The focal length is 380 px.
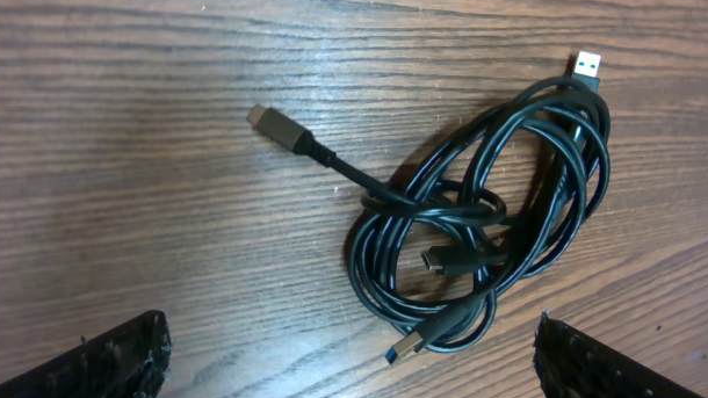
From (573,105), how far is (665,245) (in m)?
0.155

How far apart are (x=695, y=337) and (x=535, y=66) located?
0.247 meters

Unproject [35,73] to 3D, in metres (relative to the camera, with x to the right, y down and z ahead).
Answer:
(-0.116, -0.046, 0.138)

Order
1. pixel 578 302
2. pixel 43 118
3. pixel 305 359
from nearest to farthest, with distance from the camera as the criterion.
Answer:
pixel 43 118 < pixel 305 359 < pixel 578 302

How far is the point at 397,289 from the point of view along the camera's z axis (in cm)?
19.5

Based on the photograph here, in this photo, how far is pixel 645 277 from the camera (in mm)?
249

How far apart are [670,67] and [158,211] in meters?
0.294

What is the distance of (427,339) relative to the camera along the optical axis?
146mm

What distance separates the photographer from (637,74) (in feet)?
0.714

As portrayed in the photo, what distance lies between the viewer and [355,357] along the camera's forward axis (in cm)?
19.5

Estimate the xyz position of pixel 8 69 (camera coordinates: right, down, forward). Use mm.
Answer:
(-123, -46, 135)

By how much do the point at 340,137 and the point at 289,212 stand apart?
0.137 feet

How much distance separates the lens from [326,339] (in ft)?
0.620

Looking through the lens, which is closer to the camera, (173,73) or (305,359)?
(173,73)

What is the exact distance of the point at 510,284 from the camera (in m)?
0.190

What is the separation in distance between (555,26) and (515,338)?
0.178 m

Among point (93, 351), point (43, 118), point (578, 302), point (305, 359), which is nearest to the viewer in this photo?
point (93, 351)

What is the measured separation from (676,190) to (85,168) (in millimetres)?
332

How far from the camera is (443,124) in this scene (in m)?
0.188

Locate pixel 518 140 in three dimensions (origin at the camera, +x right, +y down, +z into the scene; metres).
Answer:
(0.088, -0.031, 0.202)

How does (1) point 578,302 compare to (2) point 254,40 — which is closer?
(2) point 254,40

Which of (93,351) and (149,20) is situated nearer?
(93,351)

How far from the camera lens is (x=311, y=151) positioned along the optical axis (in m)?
0.147
